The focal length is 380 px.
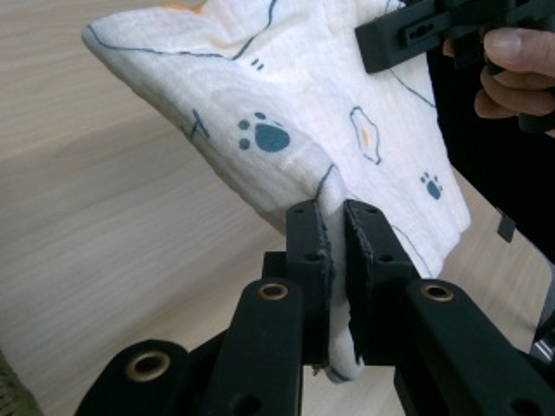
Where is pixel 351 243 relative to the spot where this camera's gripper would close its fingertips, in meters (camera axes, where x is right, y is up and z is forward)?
(0.003, -0.002, -0.017)

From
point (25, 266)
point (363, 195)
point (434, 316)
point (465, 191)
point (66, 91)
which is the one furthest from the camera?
point (465, 191)

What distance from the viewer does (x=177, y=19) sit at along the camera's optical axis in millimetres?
123

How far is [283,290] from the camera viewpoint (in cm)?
7.1

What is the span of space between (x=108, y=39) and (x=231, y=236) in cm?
22.1

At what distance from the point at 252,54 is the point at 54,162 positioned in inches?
8.76

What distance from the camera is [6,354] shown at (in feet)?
0.74

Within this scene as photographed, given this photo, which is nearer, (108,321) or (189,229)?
(108,321)

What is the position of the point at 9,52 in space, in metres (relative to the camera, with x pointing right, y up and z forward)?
(-0.228, 0.132, 0.332)

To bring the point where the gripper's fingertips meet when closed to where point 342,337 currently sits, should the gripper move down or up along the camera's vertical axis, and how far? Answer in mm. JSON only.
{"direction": "down", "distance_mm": 26}

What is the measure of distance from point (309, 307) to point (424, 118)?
0.491ft

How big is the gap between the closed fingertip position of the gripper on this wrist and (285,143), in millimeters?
31

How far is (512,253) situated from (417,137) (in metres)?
0.36

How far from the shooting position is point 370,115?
0.579ft

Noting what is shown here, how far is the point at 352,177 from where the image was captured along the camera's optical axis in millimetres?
158

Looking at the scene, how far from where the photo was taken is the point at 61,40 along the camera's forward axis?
36.0 centimetres

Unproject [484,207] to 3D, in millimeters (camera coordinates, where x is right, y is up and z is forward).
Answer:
(276, 1, 485)

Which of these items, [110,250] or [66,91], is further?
[66,91]

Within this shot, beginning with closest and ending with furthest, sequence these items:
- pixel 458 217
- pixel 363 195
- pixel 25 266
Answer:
pixel 363 195
pixel 458 217
pixel 25 266

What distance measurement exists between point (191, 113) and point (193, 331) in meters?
0.20

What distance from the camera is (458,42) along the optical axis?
0.20 m

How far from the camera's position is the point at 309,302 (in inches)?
3.14

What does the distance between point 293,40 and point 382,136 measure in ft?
0.19

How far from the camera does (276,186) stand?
117 mm

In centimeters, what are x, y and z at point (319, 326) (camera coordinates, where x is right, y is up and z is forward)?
(0.9, -2.6, 8.0)

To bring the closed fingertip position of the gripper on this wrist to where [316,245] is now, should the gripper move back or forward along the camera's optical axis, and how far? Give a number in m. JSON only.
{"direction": "back", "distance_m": 0.028}

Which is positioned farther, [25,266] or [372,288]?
[25,266]
